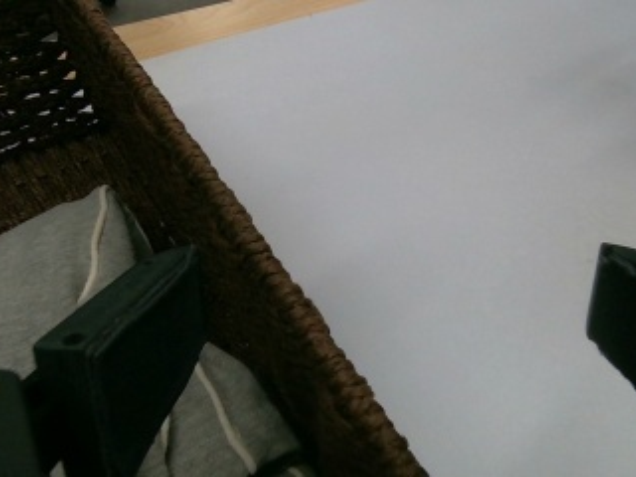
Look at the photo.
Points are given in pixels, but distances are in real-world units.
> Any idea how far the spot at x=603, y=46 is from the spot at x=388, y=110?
26.8 centimetres
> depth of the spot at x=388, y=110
33.0 centimetres
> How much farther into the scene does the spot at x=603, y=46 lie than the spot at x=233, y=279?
29.1 centimetres
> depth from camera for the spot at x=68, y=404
6.1 centimetres
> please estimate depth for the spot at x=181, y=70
34.7 centimetres
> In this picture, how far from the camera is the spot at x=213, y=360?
17.0 centimetres
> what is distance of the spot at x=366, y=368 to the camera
20.8 centimetres
